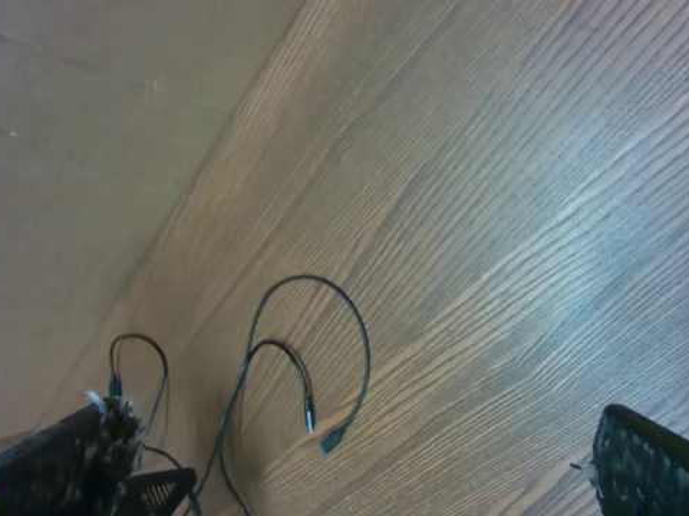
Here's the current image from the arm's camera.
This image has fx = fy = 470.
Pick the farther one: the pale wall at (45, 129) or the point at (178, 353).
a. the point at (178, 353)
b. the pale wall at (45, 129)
a. the point at (178, 353)
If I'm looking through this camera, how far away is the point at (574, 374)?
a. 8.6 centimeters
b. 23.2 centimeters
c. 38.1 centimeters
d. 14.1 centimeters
c. 38.1 centimeters
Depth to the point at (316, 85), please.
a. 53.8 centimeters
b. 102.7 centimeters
a. 53.8 centimeters
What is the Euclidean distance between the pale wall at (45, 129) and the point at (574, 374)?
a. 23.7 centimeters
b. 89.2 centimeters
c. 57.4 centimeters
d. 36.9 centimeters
c. 57.4 centimeters
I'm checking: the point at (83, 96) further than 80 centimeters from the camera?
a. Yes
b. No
b. No
